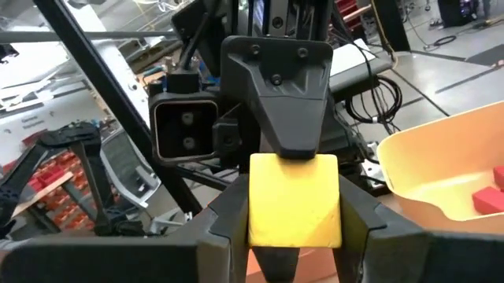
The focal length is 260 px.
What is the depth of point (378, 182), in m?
0.535
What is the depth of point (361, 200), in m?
0.078
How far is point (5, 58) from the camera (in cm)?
330.1
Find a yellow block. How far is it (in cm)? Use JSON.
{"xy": [295, 196], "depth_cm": 8.6}
